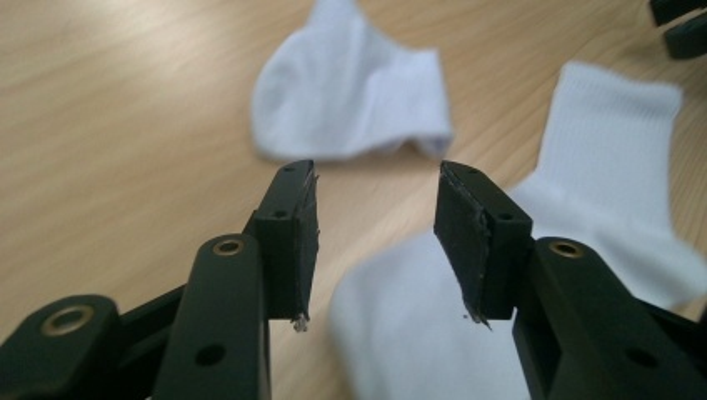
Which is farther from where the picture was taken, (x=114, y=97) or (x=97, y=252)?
(x=114, y=97)

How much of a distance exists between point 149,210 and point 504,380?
182mm

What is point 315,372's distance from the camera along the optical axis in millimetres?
149

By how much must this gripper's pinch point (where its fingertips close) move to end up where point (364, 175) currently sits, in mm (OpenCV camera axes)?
(1, -9, 89)

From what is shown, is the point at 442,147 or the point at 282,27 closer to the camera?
the point at 442,147

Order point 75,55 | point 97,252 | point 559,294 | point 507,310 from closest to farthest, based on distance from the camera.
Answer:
point 559,294
point 507,310
point 97,252
point 75,55

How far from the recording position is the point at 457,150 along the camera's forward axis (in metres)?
0.208

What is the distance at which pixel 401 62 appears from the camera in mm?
224

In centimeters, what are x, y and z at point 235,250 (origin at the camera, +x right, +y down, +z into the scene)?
(-2.5, 1.1, 7.6)

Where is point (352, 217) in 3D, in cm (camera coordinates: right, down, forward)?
(-0.1, 0.9, 18.4)

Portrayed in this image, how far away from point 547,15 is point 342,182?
22.3 cm

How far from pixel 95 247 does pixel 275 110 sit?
0.111 metres

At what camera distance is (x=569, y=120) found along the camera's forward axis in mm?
219

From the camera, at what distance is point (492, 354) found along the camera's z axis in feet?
0.514

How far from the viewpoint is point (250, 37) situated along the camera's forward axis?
247 mm

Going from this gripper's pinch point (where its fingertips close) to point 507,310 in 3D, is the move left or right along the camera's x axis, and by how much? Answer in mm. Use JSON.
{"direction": "right", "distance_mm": 31}

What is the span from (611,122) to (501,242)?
200mm

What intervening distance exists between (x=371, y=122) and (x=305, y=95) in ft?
0.136

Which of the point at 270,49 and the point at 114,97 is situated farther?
the point at 270,49

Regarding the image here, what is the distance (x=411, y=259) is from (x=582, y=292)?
0.377ft

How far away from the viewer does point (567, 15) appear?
28.0 cm

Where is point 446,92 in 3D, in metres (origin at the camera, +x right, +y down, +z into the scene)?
(0.055, -0.065, 0.216)

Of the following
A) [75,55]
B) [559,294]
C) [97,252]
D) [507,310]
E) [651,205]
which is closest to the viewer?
[559,294]

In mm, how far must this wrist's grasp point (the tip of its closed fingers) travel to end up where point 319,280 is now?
76

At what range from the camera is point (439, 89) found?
0.214 metres

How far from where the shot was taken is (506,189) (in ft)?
0.647

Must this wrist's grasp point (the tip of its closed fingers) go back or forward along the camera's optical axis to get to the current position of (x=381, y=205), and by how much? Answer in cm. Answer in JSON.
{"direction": "forward", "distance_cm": 8.1}
